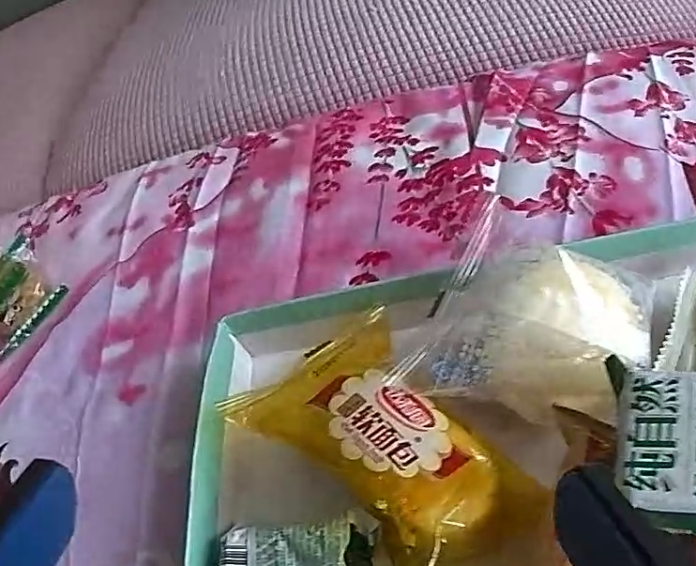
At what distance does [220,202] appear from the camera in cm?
34.1

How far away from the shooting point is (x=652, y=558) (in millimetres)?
74

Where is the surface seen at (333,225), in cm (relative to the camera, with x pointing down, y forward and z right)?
(-3.0, 30.0, -0.7)

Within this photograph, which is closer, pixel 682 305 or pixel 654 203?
pixel 682 305

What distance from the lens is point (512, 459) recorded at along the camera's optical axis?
19.4 cm

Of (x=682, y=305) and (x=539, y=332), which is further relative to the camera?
(x=682, y=305)

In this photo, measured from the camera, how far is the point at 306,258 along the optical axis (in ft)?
0.959

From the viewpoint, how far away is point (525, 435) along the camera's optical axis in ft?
0.643

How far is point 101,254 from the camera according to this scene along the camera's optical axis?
34.3 centimetres

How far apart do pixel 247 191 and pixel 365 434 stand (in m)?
0.207

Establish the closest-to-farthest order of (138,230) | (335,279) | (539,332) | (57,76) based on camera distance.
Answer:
(539,332)
(335,279)
(138,230)
(57,76)

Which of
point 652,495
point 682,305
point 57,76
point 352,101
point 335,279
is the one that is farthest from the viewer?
point 57,76

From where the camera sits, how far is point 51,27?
2.429 ft

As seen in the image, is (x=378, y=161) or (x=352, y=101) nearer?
(x=378, y=161)

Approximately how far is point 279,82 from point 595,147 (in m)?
0.239

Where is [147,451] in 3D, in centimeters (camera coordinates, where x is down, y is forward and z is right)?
(7.8, 24.8, -9.2)

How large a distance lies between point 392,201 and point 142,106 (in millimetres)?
276

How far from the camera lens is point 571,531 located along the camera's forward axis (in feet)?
0.318

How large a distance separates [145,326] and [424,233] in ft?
0.505

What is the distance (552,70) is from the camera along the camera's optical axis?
33.1 cm

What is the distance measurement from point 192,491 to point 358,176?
0.631 ft

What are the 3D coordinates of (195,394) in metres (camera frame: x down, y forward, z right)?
(0.052, 0.261, -0.071)

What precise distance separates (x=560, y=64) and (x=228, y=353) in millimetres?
270
